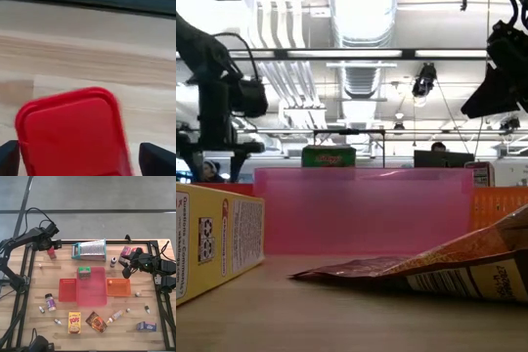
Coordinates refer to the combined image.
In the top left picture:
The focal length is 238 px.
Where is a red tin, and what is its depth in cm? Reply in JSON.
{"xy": [74, 158], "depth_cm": 10.5}
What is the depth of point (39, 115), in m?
0.10
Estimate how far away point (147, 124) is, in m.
0.18
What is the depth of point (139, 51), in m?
0.18
